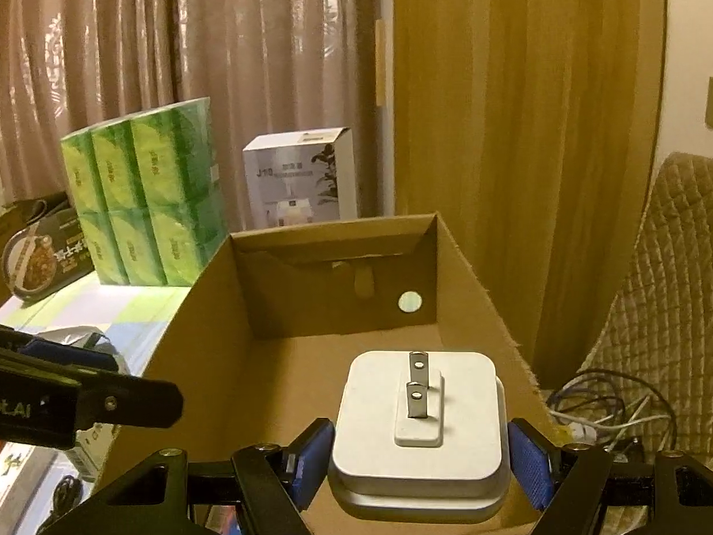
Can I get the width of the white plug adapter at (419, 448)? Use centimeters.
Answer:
5.1 cm
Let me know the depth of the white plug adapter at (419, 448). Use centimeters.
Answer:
12.1 cm
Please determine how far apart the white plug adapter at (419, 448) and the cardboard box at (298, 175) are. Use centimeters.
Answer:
51.1 cm
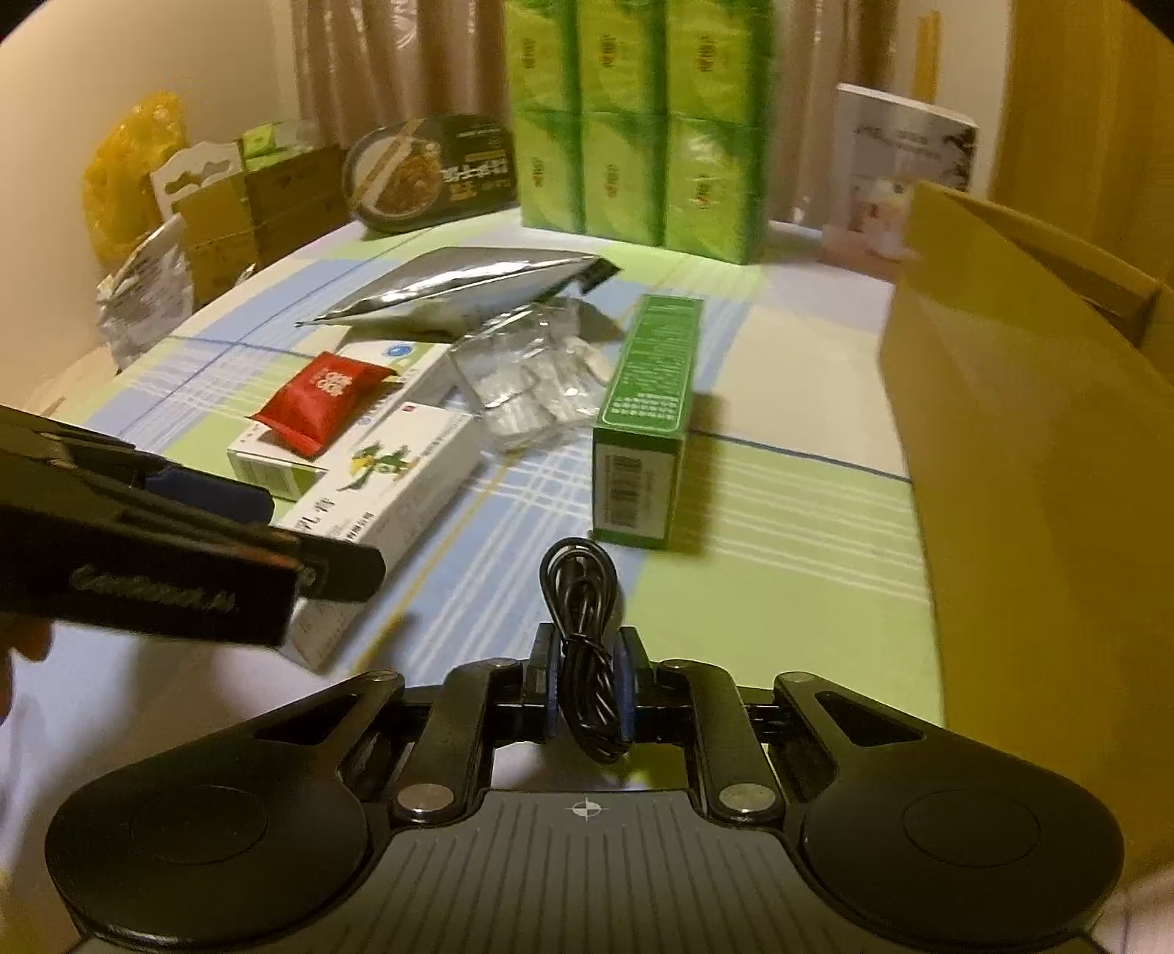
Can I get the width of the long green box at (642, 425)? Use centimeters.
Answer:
3.0 cm
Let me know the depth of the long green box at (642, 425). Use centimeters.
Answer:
17.6 cm
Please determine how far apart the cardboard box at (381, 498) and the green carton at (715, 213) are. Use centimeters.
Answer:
38.6 cm
